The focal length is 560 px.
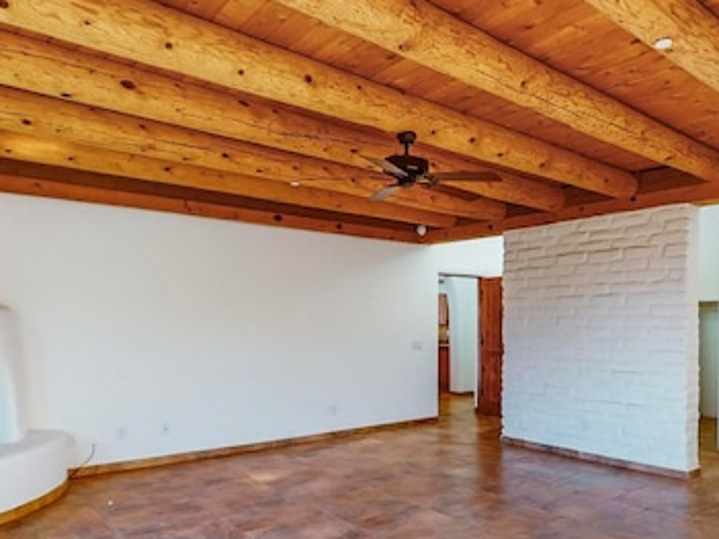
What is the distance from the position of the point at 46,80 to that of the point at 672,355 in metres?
5.30

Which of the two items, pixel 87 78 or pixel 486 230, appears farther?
pixel 486 230

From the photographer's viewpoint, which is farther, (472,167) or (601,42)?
(472,167)

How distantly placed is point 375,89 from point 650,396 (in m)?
3.92

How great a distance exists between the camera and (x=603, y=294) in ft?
19.0

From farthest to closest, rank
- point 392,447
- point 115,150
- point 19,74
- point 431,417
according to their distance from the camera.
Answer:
point 431,417, point 392,447, point 115,150, point 19,74

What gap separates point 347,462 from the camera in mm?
5423

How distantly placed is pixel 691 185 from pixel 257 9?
424 centimetres

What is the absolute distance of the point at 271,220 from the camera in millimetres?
6193

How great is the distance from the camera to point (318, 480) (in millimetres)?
4755

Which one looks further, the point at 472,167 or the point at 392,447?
the point at 392,447

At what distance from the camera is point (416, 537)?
11.3 feet

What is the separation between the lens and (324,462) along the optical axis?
5.41 metres

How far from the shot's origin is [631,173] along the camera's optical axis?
565cm

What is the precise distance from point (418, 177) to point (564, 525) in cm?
254

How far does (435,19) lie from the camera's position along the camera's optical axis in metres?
2.68

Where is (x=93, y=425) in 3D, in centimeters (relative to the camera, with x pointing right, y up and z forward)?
(-239, -140, 475)

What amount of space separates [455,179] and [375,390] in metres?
3.92

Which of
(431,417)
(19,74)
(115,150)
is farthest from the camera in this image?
(431,417)

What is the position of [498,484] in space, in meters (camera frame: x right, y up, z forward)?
(1.17, -1.84, 4.71)

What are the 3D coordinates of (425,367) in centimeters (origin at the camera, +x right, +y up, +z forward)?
(88, -138, 774)

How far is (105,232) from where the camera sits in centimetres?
505

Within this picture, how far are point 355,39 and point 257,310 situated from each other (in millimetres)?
3622
